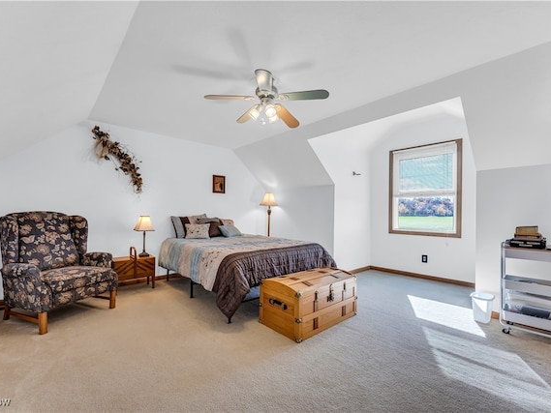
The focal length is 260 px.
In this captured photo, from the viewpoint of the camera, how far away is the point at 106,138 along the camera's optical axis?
3819 millimetres

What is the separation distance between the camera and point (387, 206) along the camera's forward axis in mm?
5217

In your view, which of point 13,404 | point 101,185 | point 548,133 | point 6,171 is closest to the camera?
point 13,404

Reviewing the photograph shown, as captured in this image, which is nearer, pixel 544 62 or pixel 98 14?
pixel 98 14

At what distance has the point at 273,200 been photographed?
5689 mm

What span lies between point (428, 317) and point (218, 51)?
3.42 meters

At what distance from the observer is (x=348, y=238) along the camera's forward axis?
4.97 meters

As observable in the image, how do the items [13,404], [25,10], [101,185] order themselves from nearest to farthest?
[25,10] → [13,404] → [101,185]

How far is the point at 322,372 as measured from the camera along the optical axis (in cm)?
193

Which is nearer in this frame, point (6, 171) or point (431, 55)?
point (431, 55)

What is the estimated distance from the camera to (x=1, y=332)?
235 cm

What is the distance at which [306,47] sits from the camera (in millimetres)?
2102

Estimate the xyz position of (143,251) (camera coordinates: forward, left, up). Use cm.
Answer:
(401, 206, -71)

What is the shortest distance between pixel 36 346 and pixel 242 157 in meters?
4.27

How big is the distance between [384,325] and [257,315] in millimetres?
1361

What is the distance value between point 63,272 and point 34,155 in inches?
70.0

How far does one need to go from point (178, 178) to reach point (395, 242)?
13.9 ft

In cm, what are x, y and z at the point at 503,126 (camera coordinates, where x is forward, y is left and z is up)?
(276, -232, 82)

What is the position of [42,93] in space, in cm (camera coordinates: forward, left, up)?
(207, 191, 93)

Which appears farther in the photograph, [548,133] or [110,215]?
[110,215]

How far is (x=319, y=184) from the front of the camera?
501 cm

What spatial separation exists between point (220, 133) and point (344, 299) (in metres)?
3.21

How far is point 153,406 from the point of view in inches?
60.6
